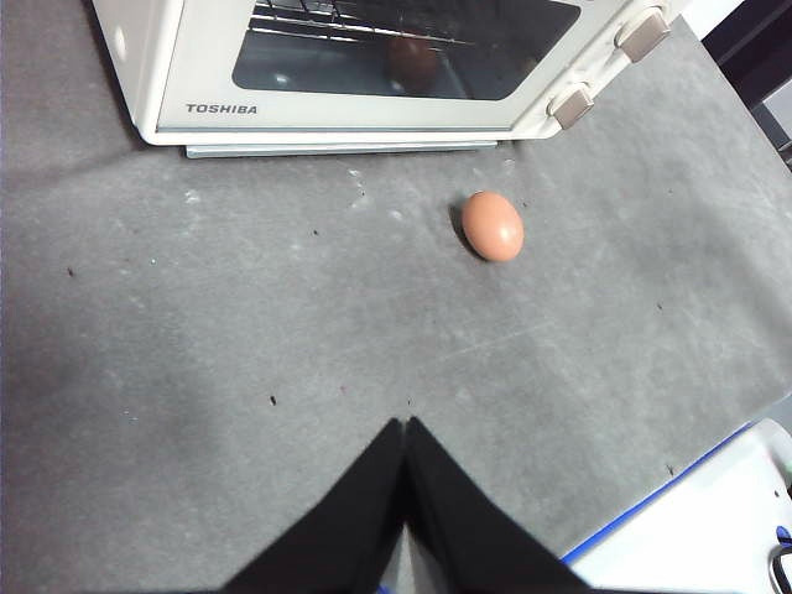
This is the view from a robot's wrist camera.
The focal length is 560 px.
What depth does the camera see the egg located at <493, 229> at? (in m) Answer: About 0.438 m.
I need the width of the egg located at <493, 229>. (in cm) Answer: About 4.7 cm.
